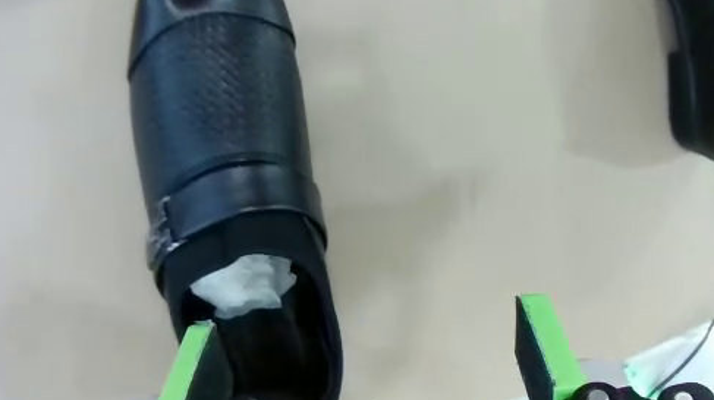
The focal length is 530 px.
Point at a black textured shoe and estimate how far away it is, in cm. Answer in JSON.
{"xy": [216, 88], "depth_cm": 22.5}
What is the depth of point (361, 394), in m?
0.326
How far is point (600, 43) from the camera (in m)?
0.322
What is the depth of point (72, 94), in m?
0.264
